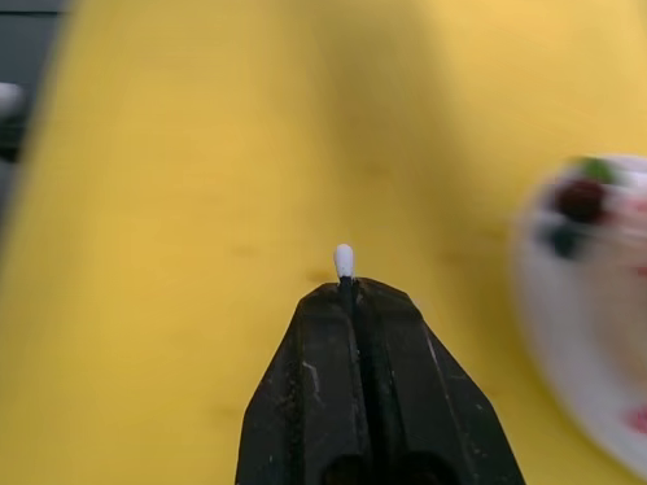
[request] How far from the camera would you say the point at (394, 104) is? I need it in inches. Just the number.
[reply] 7.8
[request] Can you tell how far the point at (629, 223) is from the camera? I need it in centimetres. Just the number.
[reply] 15.9
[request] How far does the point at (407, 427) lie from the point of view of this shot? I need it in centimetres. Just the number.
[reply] 6.1
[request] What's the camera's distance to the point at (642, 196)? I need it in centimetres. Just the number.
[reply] 16.2
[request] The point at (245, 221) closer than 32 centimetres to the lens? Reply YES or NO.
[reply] YES.
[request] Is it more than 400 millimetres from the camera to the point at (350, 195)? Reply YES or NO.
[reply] NO.
